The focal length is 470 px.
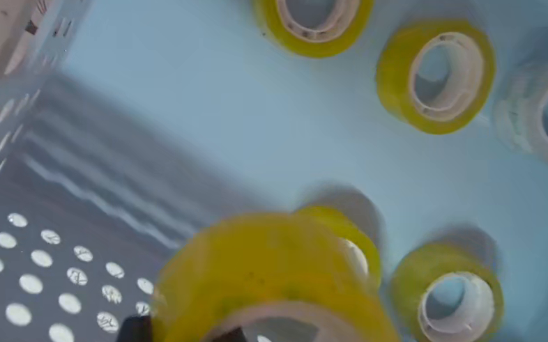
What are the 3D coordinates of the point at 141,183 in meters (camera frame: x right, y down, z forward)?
(-0.061, 0.005, 0.213)

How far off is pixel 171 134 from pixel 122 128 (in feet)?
0.07

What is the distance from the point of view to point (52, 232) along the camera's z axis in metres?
0.18

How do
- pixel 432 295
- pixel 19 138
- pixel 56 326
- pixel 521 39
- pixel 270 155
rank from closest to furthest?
pixel 56 326 → pixel 19 138 → pixel 270 155 → pixel 521 39 → pixel 432 295

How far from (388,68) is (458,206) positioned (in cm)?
8.1

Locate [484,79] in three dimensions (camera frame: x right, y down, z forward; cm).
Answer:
(9.2, -4.1, 22.8)

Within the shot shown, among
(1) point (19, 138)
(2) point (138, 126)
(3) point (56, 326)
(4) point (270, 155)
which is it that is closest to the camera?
(3) point (56, 326)

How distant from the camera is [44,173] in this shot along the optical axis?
199 mm

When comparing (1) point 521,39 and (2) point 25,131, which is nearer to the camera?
(2) point 25,131

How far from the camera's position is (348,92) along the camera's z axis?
23.0 centimetres

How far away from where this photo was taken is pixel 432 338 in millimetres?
260

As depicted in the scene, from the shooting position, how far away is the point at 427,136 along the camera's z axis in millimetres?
248

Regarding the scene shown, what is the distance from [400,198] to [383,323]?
159mm

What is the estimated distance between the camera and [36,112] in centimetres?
19.0

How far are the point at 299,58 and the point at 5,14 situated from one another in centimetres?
14.4

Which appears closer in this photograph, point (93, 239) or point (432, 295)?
point (93, 239)

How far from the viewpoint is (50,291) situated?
0.506 feet

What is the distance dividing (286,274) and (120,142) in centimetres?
13.8

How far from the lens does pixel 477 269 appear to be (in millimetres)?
252

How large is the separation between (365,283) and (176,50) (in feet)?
0.45

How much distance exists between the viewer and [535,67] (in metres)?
0.25

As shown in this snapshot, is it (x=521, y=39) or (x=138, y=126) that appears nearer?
(x=138, y=126)

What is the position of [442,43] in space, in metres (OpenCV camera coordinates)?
(0.074, -0.056, 0.224)
